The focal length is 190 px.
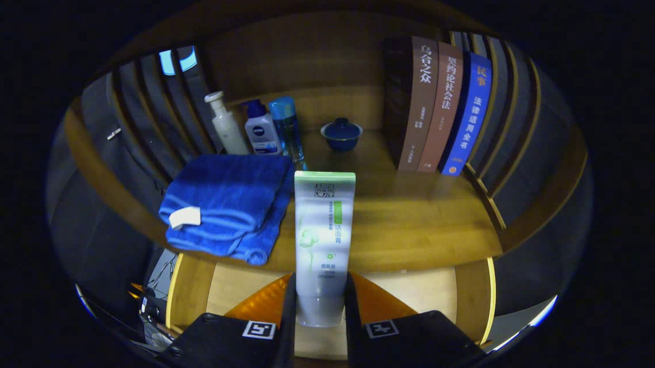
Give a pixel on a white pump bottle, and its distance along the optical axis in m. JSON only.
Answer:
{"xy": [224, 124], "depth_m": 0.292}

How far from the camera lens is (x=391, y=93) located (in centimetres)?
29.3

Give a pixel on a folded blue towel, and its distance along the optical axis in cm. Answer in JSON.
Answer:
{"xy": [225, 207], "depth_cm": 19.5}

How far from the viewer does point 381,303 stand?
78 mm

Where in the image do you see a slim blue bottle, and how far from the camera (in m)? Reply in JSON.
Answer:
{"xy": [286, 126], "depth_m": 0.282}

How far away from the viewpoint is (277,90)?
0.356 metres

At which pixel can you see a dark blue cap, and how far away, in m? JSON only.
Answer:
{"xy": [255, 109], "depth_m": 0.291}

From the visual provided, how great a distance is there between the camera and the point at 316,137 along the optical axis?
1.311 feet

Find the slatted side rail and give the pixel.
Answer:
(502, 129)

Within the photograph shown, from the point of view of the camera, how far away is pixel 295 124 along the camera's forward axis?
28.9 centimetres

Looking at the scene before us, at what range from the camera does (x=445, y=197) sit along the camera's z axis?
252 mm

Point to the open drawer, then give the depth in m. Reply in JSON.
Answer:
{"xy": [237, 285], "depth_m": 0.269}

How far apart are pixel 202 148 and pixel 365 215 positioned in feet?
1.195

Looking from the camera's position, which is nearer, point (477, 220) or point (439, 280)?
point (477, 220)

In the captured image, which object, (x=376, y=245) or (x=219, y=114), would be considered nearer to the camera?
(x=376, y=245)

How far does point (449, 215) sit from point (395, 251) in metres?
0.108

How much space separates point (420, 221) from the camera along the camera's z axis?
0.227 metres

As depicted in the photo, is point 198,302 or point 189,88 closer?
point 198,302

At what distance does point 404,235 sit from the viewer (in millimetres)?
215

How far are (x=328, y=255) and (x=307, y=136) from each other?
35.1 cm

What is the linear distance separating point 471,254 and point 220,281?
421 mm

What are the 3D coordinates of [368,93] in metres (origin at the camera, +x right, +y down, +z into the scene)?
(0.087, -0.221, 0.351)

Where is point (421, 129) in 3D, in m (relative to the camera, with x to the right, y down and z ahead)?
(0.134, -0.092, 0.238)
